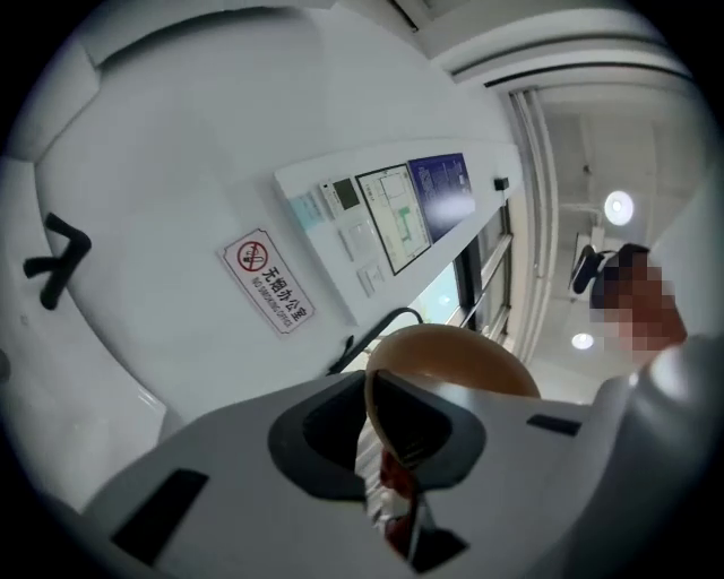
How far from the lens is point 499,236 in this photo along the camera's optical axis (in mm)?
2441

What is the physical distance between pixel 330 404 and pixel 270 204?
0.404 m

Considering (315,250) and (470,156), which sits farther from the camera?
(470,156)

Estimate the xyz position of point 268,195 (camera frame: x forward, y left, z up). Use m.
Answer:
(0.322, 0.215, 0.207)

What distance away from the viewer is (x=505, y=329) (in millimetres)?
3552

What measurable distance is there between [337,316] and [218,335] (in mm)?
303

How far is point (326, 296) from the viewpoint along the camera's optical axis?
1.480 feet

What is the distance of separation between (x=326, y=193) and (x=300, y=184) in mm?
60

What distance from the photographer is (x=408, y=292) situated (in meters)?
0.577

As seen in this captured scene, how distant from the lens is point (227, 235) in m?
0.292

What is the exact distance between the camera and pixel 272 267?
0.360m

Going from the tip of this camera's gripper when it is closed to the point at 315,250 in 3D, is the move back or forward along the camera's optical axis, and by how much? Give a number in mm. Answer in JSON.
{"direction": "forward", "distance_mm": 256}

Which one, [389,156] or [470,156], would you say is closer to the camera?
[389,156]

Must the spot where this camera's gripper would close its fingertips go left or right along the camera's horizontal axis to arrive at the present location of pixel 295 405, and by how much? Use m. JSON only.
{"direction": "left", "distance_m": 0.040}

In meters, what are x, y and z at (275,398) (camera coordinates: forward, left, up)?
(0.070, 0.045, -0.055)

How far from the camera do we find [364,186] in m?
0.402

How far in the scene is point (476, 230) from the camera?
826mm

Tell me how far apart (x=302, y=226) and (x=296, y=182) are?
0.316 ft

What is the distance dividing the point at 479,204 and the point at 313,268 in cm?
96.8

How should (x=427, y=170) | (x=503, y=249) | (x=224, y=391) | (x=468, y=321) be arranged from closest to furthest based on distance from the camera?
(x=224, y=391)
(x=427, y=170)
(x=468, y=321)
(x=503, y=249)

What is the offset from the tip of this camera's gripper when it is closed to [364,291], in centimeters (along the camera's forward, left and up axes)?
(35.0, 0.9, 4.3)

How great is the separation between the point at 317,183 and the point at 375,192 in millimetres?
161

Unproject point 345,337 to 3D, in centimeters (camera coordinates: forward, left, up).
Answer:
(47.2, 5.6, -14.3)

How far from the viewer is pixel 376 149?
40.2cm

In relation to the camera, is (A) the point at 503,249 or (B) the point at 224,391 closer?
(B) the point at 224,391

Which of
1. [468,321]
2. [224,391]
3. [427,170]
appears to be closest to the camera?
[224,391]

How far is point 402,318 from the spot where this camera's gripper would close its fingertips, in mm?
522
